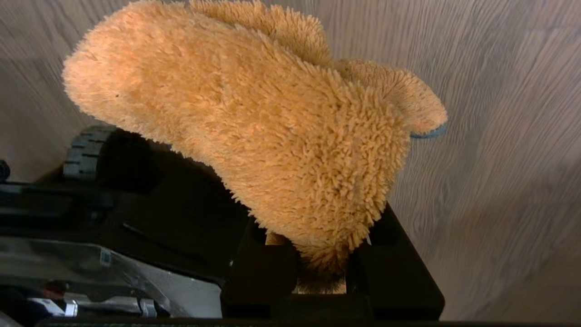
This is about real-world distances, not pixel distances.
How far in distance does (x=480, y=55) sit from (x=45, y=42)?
0.608 m

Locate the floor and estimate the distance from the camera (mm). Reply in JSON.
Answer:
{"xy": [499, 181], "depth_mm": 515}

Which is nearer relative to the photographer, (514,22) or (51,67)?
(514,22)

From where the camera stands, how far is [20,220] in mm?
327

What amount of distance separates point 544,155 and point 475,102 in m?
0.174

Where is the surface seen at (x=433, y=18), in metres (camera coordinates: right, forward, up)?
(0.171, 0.350, 0.177)

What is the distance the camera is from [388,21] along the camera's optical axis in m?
0.357

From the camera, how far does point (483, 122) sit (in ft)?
1.438

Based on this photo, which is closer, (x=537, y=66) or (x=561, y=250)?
(x=537, y=66)

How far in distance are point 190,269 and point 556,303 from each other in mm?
988

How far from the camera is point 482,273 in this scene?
71.2cm

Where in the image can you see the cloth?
(253, 136)

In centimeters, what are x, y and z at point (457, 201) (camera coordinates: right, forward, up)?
(31.6, 55.3, -7.0)

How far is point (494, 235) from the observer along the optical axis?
0.616 meters

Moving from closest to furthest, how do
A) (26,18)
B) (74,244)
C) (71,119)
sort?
(74,244), (26,18), (71,119)

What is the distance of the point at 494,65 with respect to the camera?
1.246 ft

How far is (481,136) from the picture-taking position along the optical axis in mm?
454

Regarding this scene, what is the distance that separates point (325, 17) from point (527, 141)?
0.372m

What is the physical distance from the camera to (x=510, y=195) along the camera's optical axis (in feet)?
1.764
